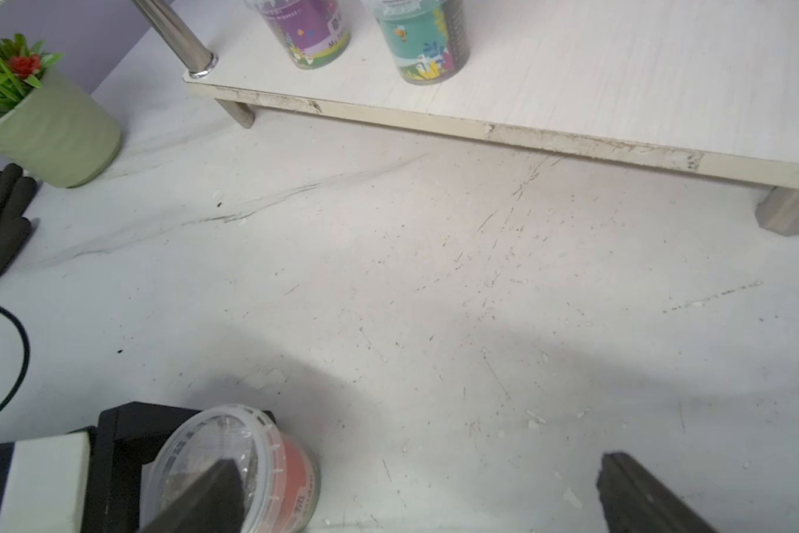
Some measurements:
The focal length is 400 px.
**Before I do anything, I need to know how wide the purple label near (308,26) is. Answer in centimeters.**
5.0 cm

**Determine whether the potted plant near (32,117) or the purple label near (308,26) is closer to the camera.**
the purple label

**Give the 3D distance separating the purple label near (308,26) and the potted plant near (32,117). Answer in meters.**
0.314 m

